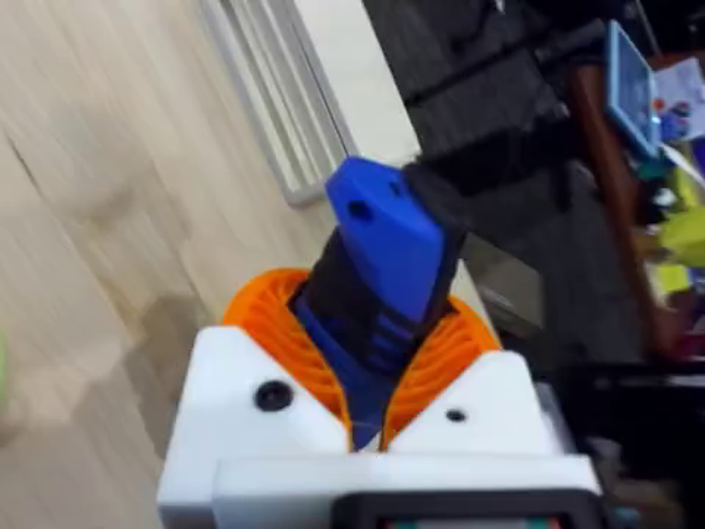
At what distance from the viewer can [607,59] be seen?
126.5 centimetres

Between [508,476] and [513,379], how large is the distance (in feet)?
0.13

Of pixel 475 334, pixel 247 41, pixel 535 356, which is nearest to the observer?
pixel 475 334

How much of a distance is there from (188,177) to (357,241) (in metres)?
0.22

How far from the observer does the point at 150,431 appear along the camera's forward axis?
11.87 inches

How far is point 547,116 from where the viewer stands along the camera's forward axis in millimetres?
2818

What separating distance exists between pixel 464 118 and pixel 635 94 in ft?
3.28

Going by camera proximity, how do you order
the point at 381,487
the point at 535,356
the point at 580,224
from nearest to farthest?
the point at 381,487
the point at 535,356
the point at 580,224

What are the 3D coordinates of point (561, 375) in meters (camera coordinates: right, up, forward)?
(0.939, -0.498, 2.406)

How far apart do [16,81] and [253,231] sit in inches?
6.28

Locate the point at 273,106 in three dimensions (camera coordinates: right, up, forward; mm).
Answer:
(-58, 117, 396)

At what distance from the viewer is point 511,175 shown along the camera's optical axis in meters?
1.43

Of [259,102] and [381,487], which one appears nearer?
[381,487]

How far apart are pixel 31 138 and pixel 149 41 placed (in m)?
0.11

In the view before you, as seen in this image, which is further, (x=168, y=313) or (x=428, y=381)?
(x=168, y=313)

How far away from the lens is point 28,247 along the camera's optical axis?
277mm

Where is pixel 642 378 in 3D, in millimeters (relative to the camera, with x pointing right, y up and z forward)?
(1161, -456, 2142)

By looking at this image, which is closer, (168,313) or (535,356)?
(168,313)

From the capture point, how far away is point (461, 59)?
235.0cm

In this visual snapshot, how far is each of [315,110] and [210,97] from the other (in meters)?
0.07

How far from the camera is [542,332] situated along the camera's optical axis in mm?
2383

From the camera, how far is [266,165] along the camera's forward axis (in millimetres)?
394

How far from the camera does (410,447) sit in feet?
0.38
